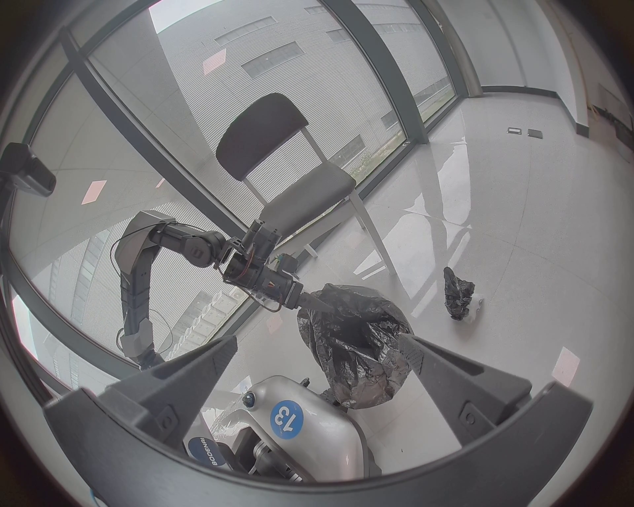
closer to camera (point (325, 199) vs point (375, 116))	point (325, 199)
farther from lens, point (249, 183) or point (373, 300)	point (249, 183)
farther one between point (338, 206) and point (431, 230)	point (431, 230)
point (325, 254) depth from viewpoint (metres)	1.006
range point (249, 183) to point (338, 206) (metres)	0.488
